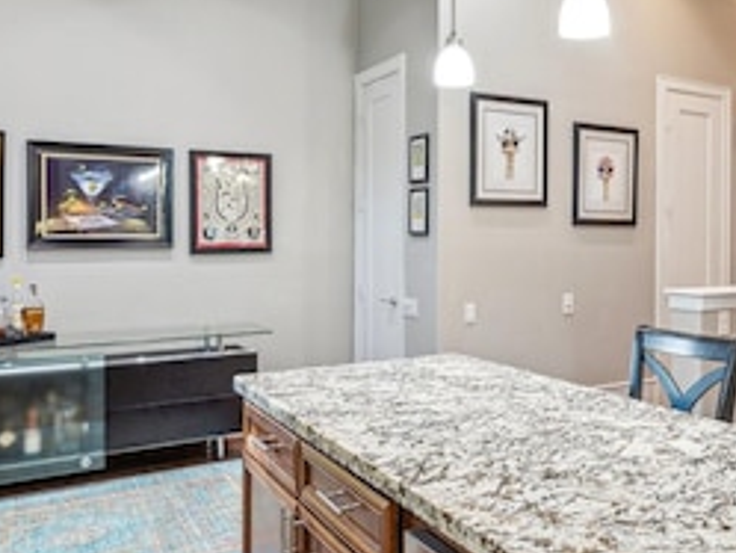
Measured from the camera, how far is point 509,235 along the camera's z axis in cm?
452

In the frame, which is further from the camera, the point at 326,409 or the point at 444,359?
the point at 444,359

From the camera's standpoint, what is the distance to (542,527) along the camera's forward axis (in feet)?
3.75

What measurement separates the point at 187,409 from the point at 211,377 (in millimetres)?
223

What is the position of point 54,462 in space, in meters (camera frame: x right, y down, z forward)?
(-1.60, 0.98, 4.50)

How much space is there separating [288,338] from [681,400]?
360 centimetres

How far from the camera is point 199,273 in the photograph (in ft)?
17.0

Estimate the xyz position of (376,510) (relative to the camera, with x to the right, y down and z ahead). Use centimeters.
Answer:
(4, 45, 152)

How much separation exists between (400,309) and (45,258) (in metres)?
2.09

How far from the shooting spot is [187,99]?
16.7ft

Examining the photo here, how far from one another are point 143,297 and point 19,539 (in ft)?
5.38

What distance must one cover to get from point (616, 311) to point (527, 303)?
2.43 feet

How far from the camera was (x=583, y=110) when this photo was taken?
4.66 meters

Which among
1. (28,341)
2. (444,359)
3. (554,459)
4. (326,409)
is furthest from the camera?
(28,341)

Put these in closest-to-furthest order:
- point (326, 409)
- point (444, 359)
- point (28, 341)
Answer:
1. point (326, 409)
2. point (444, 359)
3. point (28, 341)

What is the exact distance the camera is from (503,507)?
1241 mm

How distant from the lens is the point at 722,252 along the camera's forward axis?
5179mm

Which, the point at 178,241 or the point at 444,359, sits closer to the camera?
the point at 444,359

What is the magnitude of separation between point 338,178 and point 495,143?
1.45 m

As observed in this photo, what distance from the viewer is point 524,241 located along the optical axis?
15.0 ft

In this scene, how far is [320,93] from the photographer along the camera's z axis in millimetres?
5407

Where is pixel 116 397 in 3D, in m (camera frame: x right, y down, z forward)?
(-1.32, 0.65, 4.59)

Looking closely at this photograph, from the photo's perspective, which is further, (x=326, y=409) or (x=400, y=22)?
(x=400, y=22)
